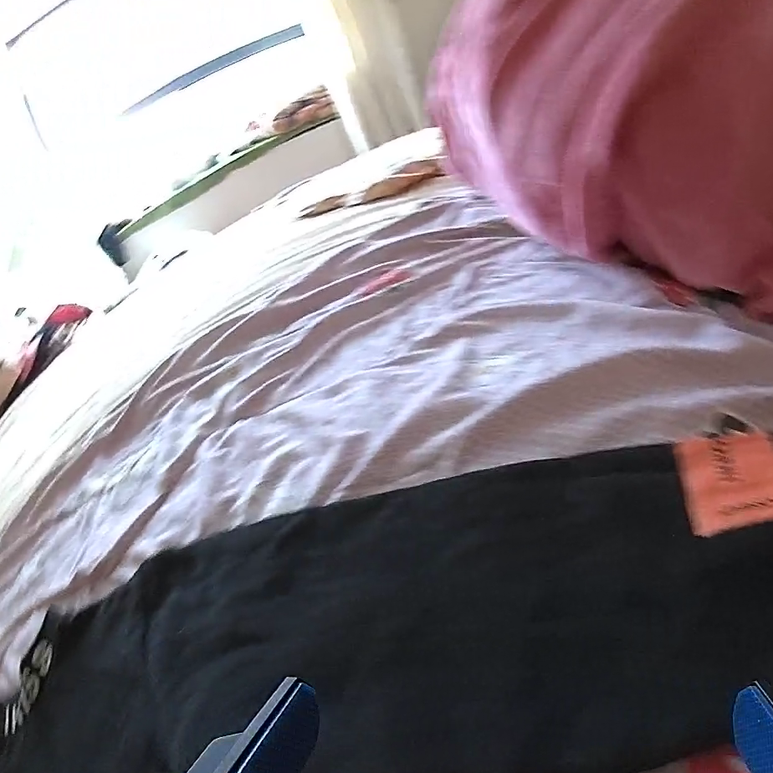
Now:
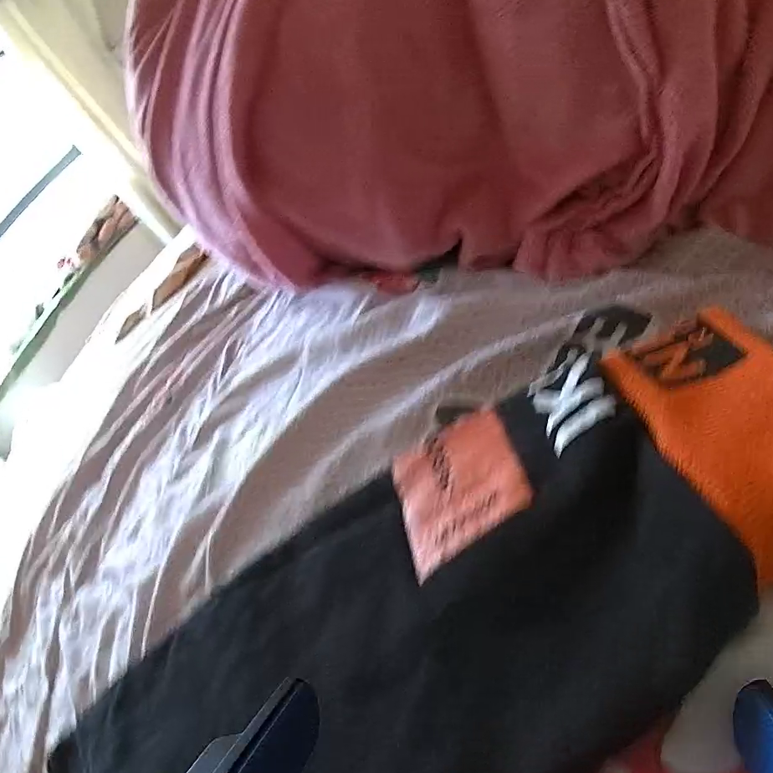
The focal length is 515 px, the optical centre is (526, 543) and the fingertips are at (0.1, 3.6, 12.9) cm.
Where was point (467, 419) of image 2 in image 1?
[747, 434]
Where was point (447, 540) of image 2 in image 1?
[728, 517]
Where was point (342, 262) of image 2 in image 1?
[636, 253]
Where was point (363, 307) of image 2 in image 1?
[645, 300]
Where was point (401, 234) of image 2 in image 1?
[725, 264]
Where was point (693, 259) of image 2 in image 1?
out of view
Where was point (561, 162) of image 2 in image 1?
out of view
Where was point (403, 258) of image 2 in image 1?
[708, 282]
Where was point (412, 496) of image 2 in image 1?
[695, 472]
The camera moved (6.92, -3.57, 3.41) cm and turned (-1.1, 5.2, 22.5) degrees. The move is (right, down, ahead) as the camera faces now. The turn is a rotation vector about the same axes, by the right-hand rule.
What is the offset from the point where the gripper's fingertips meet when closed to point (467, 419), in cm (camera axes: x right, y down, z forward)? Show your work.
Match in image 1: (747, 434)
Lens distortion: too large to triangulate
Depth by eye ≈ 16.9 cm
Right of the camera = (x − centre x) × depth / focal length = (467 − 526) × 16.9 / 515 = -1.9 cm
Down from the camera = (y − centre y) × depth / focal length = (419 − 543) × 16.9 / 515 = -4.1 cm
From the fingertips = (right, down, depth) − fingertips = (-1.9, -4.1, 16.9) − (0.1, 3.6, 12.9) = (-2.0, -7.7, 4.0) cm
Between the fingers? no
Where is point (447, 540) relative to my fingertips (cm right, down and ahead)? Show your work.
Match in image 1: (728, 517)
Lens distortion: small
Without the rotation = (728, 517) rotated by (1.1, -5.2, -22.5) degrees = (651, 444)
Disparity in x = 651 − 447 = 204 px
Pixels from centre = 651 − 526 = 125 px
Depth = (focal length × move right − pixels from centre × move ahead) / disparity = (515 × 6.92 − 125 × 3.41) / 204 = (3563.8 − 426.25) / 204 = 3137.55 / 204 = 15.4 cm
Right of the camera = (x − centre x) × depth / focal length = (447 − 526) × 15.4 / 515 = -2.4 cm
Down from the camera = (y − centre y) × depth / focal length = (540 − 543) × 15.4 / 515 = -0.1 cm
From the fingertips = (right, down, depth) − fingertips = (-2.4, -0.1, 15.4) − (0.1, 3.6, 12.9) = (-2.5, -3.7, 2.5) cm
Between the fingers? no
